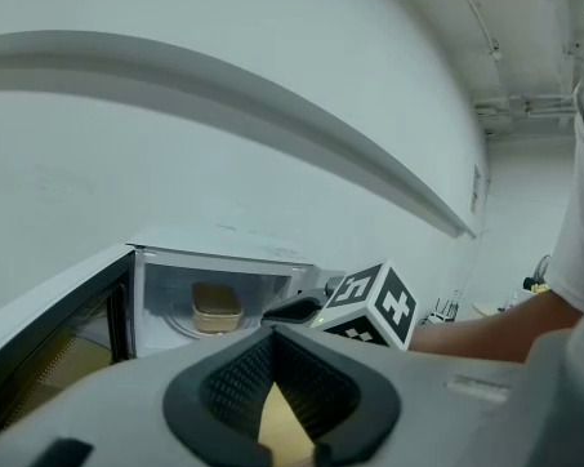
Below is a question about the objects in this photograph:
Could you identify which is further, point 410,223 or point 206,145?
point 410,223

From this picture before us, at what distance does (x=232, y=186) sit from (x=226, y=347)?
2.222ft

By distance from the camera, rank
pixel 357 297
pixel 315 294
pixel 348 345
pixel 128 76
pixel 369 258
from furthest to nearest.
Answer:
pixel 369 258, pixel 128 76, pixel 315 294, pixel 357 297, pixel 348 345

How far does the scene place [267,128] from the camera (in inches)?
28.25

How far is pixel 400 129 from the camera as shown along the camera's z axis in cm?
92.2

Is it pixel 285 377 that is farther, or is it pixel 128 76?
pixel 128 76

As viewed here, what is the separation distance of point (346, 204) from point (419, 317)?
1751mm

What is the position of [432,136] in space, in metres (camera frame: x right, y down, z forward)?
(0.982, -0.660, 1.136)

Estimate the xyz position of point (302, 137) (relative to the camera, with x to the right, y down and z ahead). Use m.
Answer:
(0.052, -0.419, 0.804)

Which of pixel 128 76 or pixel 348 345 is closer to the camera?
pixel 348 345

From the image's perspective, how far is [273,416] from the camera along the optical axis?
280 mm

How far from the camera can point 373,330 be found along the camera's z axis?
145mm

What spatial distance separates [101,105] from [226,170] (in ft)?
1.695

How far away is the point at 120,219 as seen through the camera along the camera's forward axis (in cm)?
50.2

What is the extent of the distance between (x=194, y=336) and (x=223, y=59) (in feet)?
2.496

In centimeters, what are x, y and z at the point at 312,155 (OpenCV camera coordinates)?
(9.7, -35.0, 84.4)

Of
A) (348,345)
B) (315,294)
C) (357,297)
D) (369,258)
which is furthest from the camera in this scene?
(369,258)

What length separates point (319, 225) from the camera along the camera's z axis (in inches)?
36.35

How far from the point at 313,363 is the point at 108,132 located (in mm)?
808

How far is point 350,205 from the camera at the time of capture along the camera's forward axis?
1.012 metres

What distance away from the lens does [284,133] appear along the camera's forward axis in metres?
0.758

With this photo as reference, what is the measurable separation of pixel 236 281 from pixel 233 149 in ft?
1.571

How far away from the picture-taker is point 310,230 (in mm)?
902
